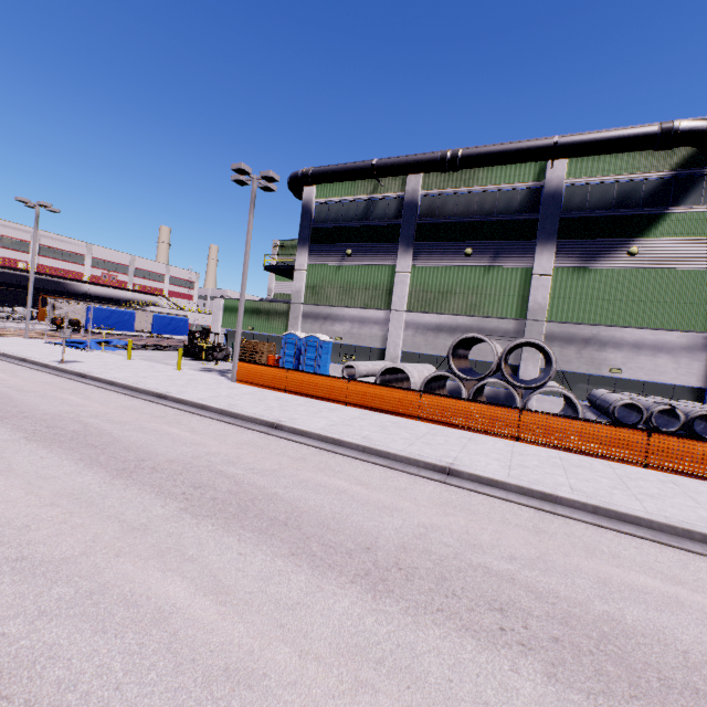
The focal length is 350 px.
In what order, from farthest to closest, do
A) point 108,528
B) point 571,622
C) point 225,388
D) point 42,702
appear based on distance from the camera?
point 225,388 → point 108,528 → point 571,622 → point 42,702

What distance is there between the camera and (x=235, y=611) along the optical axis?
3.62 metres

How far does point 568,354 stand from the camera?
18.9 metres

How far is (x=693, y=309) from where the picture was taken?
1673 cm

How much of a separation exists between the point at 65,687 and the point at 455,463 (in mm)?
7431

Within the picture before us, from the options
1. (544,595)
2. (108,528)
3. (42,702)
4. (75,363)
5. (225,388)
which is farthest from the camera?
(75,363)

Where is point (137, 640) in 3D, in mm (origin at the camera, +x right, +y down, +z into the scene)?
(-1933, 2566, 3164)

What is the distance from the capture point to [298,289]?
86.2 ft

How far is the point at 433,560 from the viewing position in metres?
4.90

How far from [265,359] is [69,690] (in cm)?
2389

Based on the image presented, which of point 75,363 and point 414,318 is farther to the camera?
point 414,318

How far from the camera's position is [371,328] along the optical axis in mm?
23891

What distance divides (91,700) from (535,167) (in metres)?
24.7

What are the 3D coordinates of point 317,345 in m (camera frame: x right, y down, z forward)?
(-2.37, -0.55, 23.31)

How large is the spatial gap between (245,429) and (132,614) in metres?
6.89

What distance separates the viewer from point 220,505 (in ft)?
18.7

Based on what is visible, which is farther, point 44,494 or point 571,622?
point 44,494

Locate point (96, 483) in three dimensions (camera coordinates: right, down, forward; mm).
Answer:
(-4334, 2190, 5965)

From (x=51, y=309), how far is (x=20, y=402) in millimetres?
38504

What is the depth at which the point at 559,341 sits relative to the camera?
19.1 metres

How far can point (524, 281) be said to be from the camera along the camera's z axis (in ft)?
65.3

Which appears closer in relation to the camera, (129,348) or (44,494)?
(44,494)

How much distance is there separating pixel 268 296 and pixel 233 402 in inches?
1464
